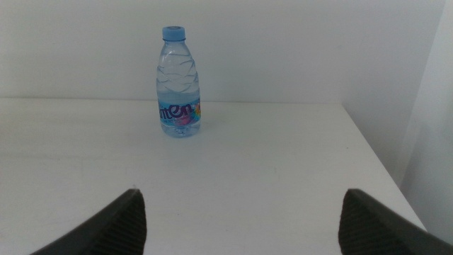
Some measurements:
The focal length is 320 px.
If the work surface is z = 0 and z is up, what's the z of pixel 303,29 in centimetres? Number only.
14.8

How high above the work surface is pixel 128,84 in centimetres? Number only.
3.4

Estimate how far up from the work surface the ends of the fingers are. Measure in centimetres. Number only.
17.2

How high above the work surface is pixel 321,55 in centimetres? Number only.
10.0

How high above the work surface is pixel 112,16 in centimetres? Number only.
16.3

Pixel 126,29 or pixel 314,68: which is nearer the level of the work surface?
pixel 314,68

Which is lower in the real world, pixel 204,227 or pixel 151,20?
pixel 204,227

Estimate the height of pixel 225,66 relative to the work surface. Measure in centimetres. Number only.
7.6

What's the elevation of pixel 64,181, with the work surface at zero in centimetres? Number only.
0.0

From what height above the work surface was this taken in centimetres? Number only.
25.5

